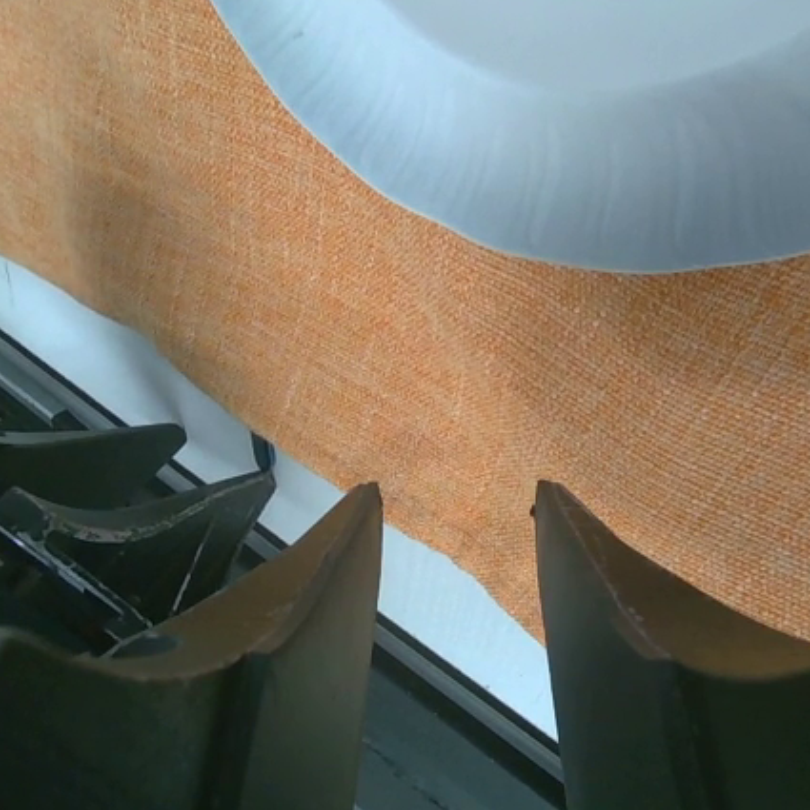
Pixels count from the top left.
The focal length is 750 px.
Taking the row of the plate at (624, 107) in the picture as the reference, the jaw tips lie below it.
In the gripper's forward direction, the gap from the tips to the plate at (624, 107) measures 0.046 meters.
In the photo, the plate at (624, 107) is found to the right of the gripper.
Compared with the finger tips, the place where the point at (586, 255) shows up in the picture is higher.
